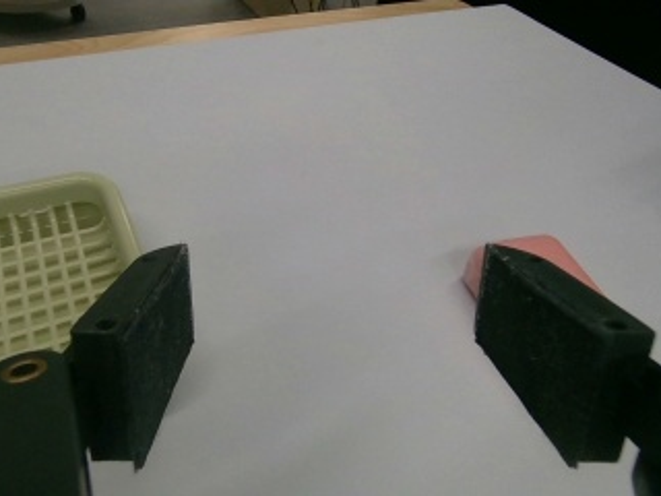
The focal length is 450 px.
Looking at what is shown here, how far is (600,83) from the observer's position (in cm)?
46.9

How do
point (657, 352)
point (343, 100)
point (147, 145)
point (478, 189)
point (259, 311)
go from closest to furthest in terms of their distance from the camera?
point (259, 311) → point (657, 352) → point (147, 145) → point (478, 189) → point (343, 100)

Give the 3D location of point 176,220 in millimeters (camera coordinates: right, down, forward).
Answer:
(-89, -16, 251)

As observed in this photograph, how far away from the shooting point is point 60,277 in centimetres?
19.7

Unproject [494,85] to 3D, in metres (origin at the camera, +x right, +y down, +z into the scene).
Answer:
(0.150, -0.150, 0.430)

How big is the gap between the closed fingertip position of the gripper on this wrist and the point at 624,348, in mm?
63

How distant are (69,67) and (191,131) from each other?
0.410ft

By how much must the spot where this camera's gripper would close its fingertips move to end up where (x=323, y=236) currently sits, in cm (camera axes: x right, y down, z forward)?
(-0.3, -1.4, 15.0)

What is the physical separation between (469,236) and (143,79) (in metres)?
0.268

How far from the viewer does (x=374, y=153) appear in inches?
12.87

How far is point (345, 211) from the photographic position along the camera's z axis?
0.282m

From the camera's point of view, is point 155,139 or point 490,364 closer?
point 490,364

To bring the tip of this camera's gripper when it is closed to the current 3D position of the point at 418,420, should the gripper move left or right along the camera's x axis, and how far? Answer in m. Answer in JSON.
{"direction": "right", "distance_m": 0.040}

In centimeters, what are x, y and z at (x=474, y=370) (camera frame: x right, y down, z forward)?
(6.9, 6.0, 22.4)

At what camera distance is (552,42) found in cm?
52.4

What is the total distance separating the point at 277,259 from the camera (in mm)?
247

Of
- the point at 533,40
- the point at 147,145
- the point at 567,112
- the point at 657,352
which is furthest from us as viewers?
the point at 533,40

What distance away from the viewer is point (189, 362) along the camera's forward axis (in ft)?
0.649

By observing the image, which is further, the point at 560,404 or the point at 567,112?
the point at 567,112

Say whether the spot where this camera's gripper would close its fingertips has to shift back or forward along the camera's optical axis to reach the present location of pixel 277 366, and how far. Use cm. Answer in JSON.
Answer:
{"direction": "forward", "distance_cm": 9.1}

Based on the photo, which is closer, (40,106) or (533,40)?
(40,106)

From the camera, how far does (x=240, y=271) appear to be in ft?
0.776

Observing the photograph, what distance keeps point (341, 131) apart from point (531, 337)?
0.896 feet

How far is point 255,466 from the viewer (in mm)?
176

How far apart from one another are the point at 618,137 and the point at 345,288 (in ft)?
1.010

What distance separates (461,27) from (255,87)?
11.03 inches

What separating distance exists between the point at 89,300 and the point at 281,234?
4.30 inches
